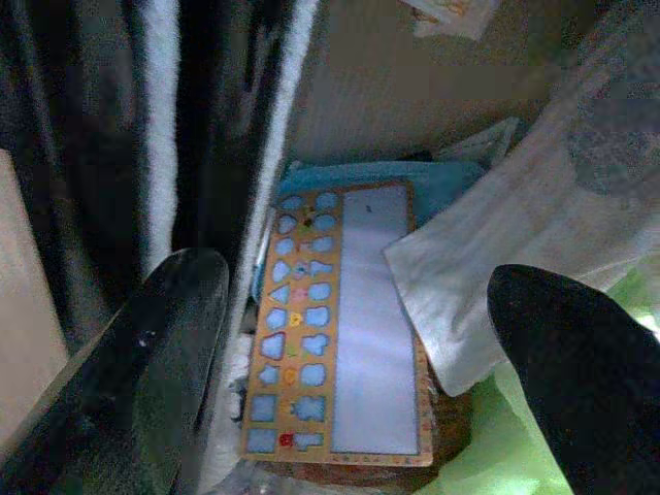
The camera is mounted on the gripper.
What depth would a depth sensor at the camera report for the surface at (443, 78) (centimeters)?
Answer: 57.0
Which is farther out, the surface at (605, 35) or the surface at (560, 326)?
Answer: surface at (605, 35)
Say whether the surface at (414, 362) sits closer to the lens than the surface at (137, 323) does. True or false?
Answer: False
